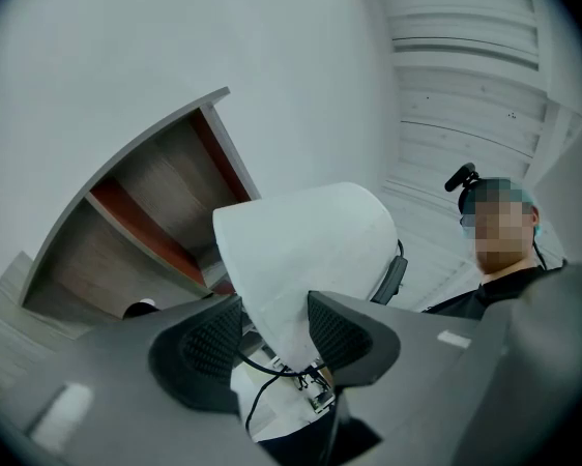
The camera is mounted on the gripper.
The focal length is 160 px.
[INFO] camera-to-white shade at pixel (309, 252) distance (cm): 11.2
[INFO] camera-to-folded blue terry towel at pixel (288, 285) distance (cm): can't see any folded blue terry towel
